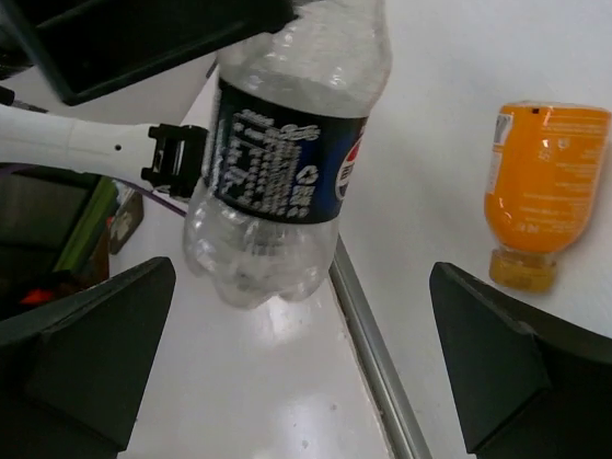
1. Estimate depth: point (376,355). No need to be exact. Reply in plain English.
That's 394 millimeters.
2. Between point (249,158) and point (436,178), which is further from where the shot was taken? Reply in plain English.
Farther: point (436,178)
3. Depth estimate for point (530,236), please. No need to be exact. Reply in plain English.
About 257 millimeters.
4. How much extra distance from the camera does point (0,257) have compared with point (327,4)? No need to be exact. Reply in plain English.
Depth difference is 2741 millimeters.
